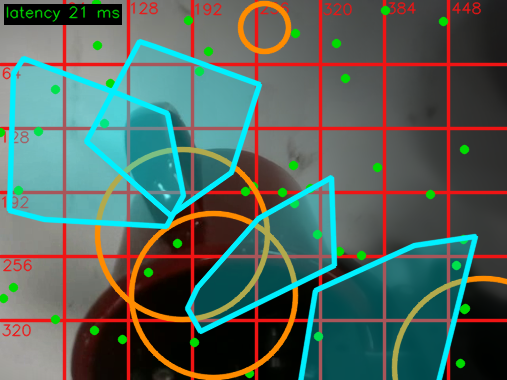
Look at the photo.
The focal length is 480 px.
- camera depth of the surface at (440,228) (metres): 0.309
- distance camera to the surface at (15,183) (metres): 0.307
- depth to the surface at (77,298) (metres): 0.320
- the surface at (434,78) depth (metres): 0.295
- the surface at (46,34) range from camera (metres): 0.293
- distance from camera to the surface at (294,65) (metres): 0.296
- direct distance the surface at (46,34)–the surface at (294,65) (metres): 0.152
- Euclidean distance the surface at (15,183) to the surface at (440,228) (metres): 0.273
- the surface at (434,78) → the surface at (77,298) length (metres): 0.269
